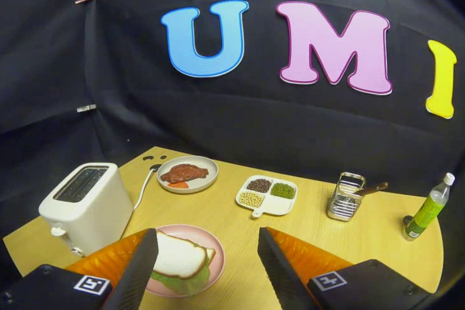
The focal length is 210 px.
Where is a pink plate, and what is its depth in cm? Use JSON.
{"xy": [217, 268], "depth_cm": 33.6}
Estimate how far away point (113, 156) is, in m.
1.07
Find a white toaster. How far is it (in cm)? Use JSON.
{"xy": [87, 207], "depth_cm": 32.2}
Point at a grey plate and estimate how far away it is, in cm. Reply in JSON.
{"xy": [206, 178], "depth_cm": 65.4}
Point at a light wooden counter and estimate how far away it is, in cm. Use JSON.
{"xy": [357, 232], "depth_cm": 36.8}
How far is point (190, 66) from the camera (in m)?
0.66
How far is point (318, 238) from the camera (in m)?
0.39
